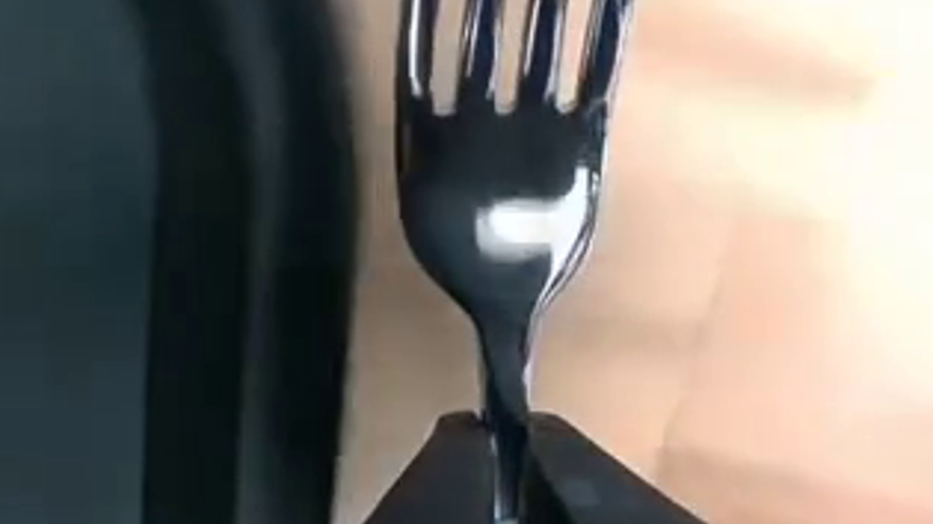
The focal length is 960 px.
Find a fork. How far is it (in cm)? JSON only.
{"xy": [499, 170], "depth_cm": 10.0}
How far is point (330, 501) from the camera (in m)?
0.115
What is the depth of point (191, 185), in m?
0.103
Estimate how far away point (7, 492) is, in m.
0.115
